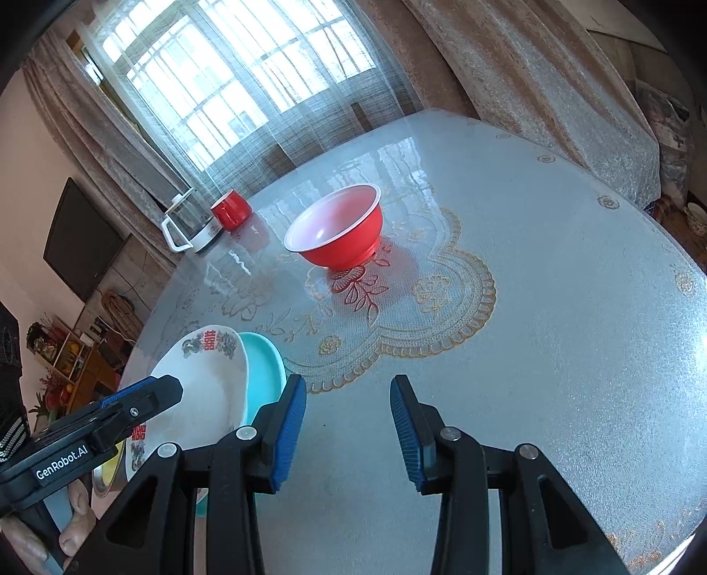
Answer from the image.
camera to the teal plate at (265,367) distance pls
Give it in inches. 9.5 inches
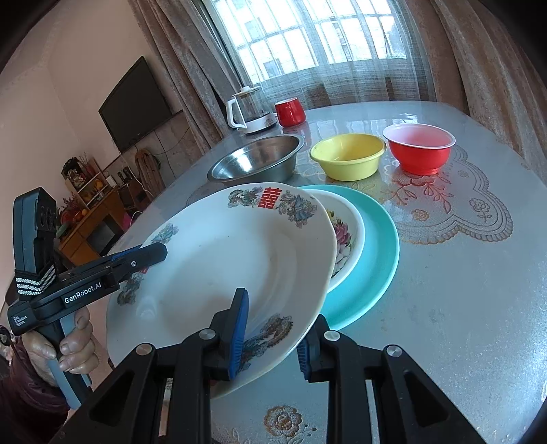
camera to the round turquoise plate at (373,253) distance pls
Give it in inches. 6.9 inches
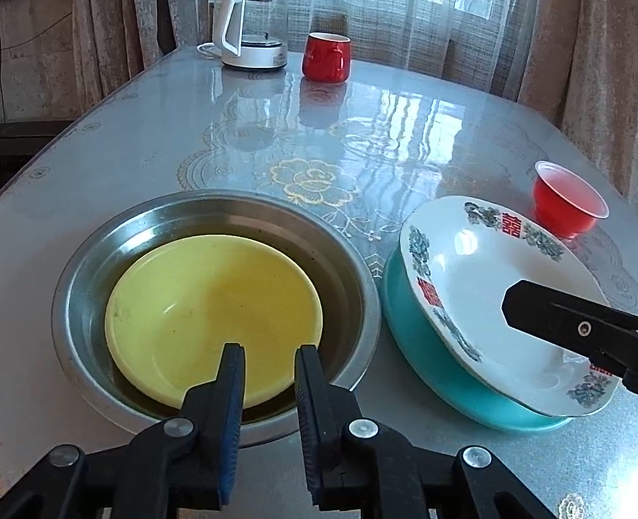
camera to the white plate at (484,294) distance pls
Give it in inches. 10.3 inches
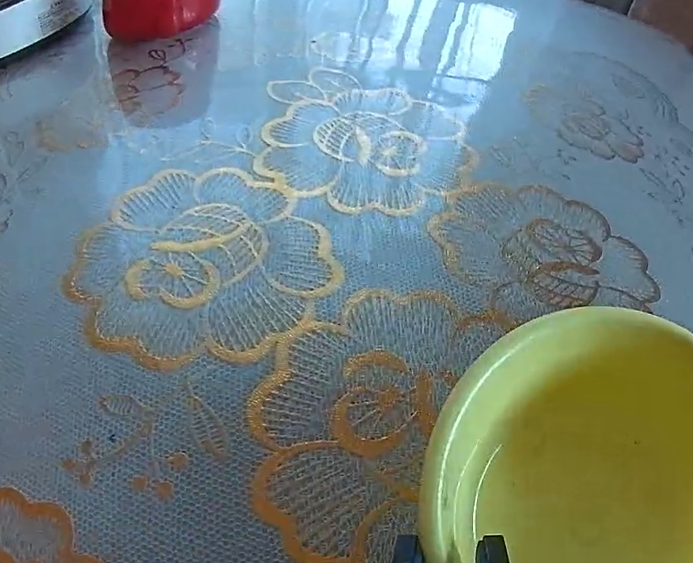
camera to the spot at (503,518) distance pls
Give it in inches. 5.3 inches
